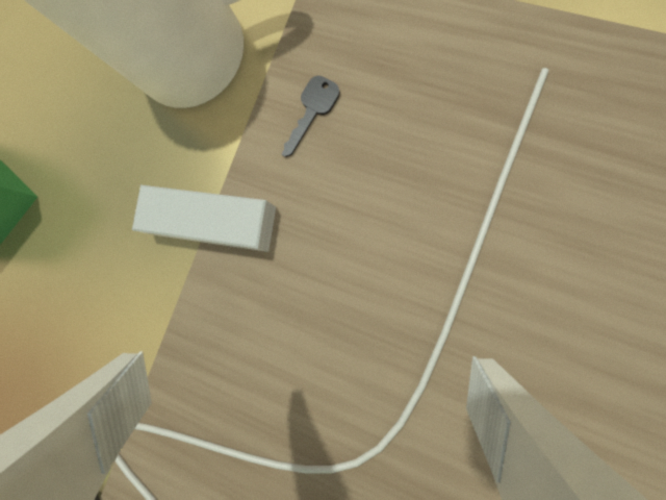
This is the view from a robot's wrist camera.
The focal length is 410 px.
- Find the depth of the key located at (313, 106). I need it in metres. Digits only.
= 0.226
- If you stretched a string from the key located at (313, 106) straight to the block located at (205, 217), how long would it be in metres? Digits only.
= 0.085
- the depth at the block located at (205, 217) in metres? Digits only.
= 0.214
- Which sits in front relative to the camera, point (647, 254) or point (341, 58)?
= point (647, 254)
